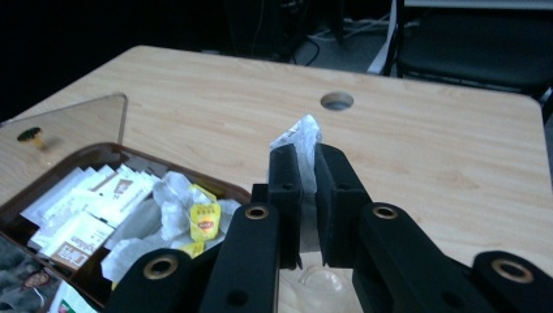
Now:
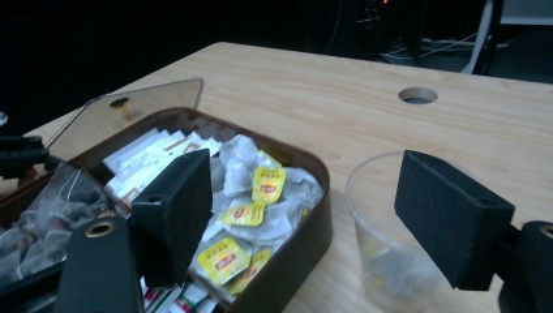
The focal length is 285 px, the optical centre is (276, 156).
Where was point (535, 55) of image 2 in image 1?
[433, 41]
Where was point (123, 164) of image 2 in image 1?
[46, 214]
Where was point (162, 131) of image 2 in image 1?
[86, 168]
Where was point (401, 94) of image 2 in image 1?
[322, 100]
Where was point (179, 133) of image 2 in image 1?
[106, 168]
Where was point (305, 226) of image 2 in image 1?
hidden
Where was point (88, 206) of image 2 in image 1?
[10, 273]
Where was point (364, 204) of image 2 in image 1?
hidden
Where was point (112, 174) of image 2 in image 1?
[35, 226]
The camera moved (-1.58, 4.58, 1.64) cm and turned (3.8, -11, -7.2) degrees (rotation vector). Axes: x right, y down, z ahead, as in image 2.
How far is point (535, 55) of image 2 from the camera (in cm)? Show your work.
Same point in image 1: (433, 41)
Lens distortion: small
With the camera's turn undone = (433, 41) rotated by (-3.8, 11, 7.2) degrees = (523, 74)
Shift in y = 74 − 55 = 19 px
Pixels from centre = 74 − 156 = -82 px
Depth = (focal length × move down − pixels from centre × move ahead) / shift = (285 × 4.58 − (-82) × 1.64) / 19 = (1305.3 − (-134.48)) / 19 = 1439.78 / 19 = 75.8 cm
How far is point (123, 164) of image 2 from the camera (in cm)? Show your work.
Same point in image 1: (46, 214)
Lens distortion: small
With the camera's turn undone = (46, 214) rotated by (-3.8, 11, 7.2) degrees = (117, 203)
Shift in y = 203 − 164 = 39 px
Pixels from centre = 203 − 156 = 47 px
Depth = (focal length × move down − pixels from centre × move ahead) / shift = (285 × 4.58 − 47 × 1.64) / 39 = (1305.3 − 77.08) / 39 = 1228.22 / 39 = 31.5 cm
